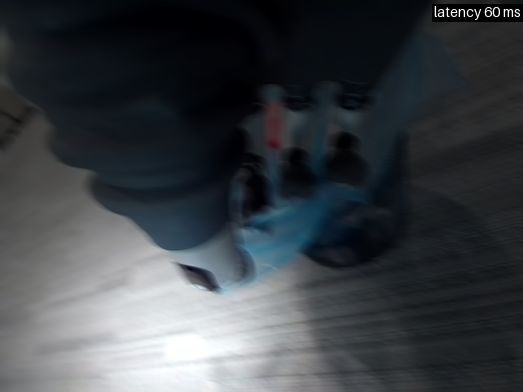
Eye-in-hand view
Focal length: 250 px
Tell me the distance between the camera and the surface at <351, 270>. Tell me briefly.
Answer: Somewhere near 332 millimeters.
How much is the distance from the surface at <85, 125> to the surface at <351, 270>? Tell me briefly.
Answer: Just about 341 millimeters.
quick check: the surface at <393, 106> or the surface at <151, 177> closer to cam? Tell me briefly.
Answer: Looks like the surface at <151, 177>.
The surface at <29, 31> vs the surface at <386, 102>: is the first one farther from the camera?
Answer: no
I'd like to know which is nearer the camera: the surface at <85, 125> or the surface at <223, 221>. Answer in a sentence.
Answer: The surface at <85, 125> is nearer.
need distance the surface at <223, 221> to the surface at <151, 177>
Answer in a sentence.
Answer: They're about 31 millimeters apart.
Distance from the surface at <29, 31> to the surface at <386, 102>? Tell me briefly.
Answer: About 153 millimeters apart.
